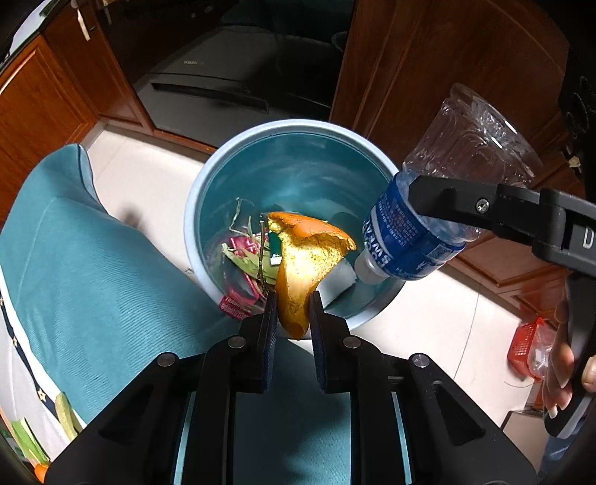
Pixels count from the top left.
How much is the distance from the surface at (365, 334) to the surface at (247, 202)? ~482 mm
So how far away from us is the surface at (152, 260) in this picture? ~176 mm
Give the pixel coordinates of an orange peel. (306, 261)
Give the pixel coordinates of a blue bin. (224, 164)
